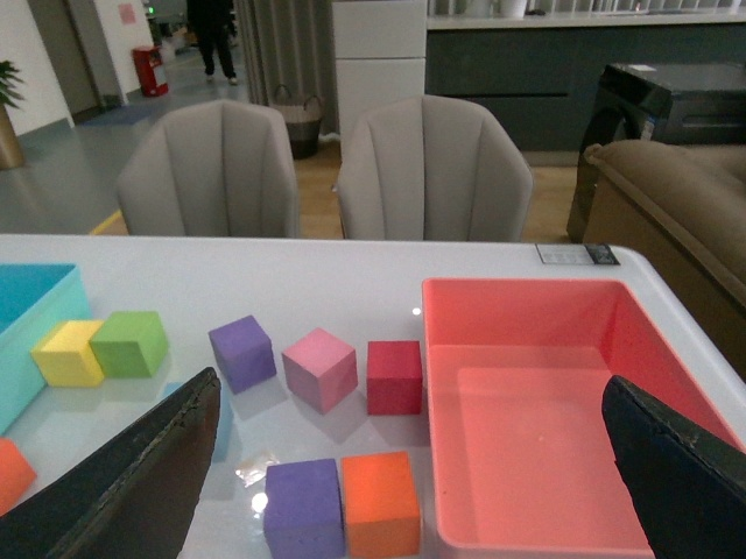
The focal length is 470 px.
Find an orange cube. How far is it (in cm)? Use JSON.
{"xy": [381, 506], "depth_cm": 37.3}
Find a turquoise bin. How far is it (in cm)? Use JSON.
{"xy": [58, 285], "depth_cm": 60.0}
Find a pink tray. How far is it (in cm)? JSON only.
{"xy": [525, 352], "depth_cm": 61.6}
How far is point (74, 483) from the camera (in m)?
0.07
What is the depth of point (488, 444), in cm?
49.8
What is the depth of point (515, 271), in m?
0.81
